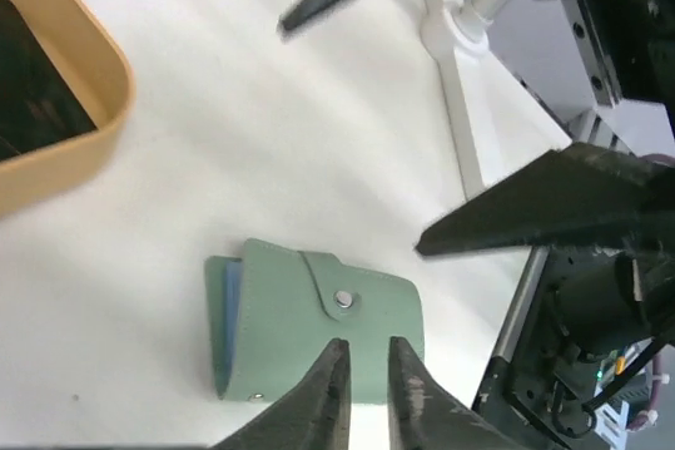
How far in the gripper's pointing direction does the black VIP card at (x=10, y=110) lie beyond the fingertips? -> 11.5 centimeters
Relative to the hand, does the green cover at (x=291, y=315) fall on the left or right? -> left
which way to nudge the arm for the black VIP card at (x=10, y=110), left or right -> left
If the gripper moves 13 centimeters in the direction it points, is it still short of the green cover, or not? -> no
